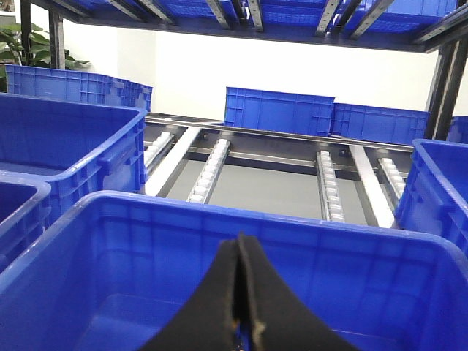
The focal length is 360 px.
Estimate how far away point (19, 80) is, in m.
1.42
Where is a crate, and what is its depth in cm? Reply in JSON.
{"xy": [82, 148], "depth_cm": 75.8}
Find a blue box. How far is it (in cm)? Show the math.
Location: (287, 112)
Edges: (226, 106), (330, 117)
Size in the image = √((330 − 226)² + (117 − 106)²) = 105 px
Physical size ≈ 37.2 cm
Depth = focal length × physical size ÷ size in the image = 360 × 37.2 ÷ 105 = 127.5 cm
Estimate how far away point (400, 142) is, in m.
1.48
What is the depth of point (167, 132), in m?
1.00
